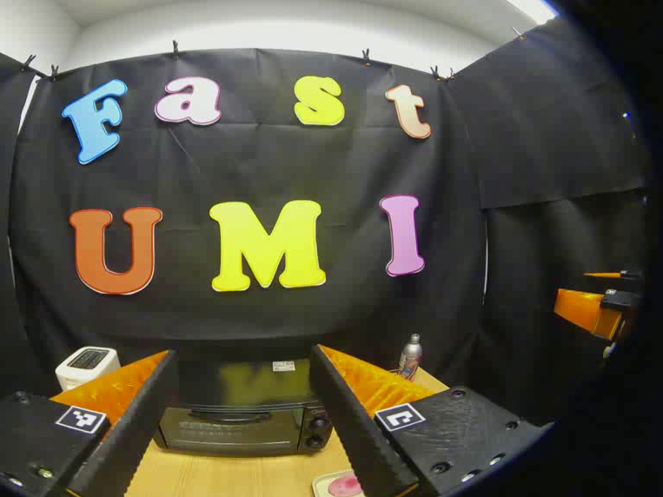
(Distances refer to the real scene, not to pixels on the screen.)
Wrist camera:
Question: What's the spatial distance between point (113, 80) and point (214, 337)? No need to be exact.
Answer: Around 105 centimetres

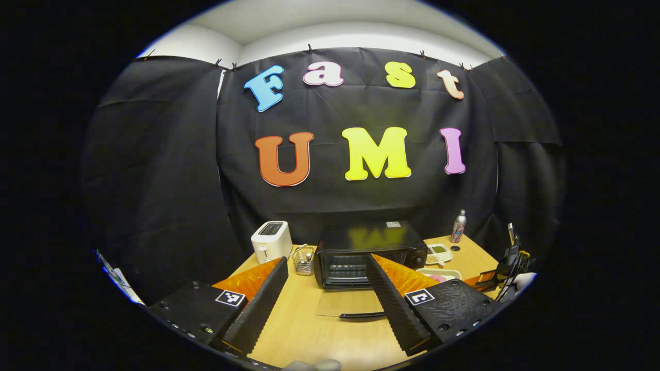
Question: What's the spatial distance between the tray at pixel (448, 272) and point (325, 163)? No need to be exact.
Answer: Around 73 centimetres

